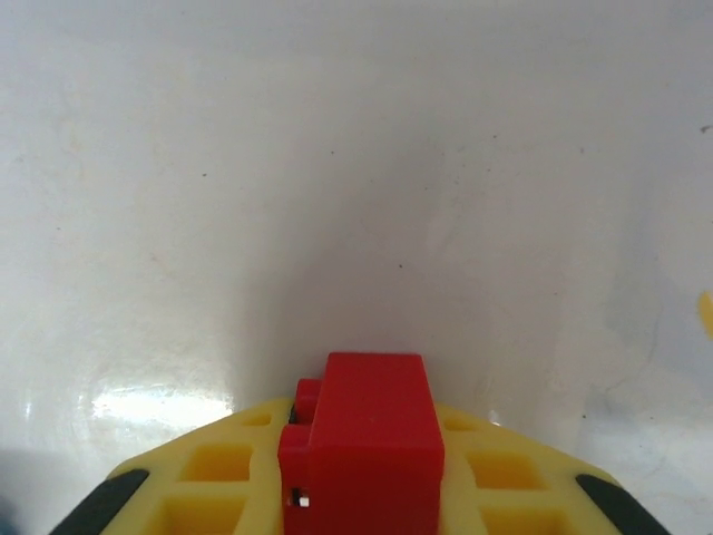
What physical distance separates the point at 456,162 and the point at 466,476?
0.05m

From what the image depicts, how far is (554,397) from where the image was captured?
0.09 m

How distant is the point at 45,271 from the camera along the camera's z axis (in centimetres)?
8.8

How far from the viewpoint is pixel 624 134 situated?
8.0 centimetres

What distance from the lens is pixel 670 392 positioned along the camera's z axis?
0.09 metres

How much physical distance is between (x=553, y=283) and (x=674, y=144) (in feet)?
0.11

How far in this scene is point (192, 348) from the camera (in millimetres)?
91

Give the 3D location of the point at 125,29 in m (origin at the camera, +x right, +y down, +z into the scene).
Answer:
(-0.041, -0.042, 0.077)

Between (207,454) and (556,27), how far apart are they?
0.303 ft

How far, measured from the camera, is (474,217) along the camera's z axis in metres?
0.08

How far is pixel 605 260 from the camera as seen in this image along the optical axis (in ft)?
0.28

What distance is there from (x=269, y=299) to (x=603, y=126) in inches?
2.80

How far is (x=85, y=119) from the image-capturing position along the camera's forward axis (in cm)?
8.1

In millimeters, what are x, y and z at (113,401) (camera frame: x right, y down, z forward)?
(-52, 29, 94)

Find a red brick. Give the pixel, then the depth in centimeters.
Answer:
[362,436], 6.1 centimeters
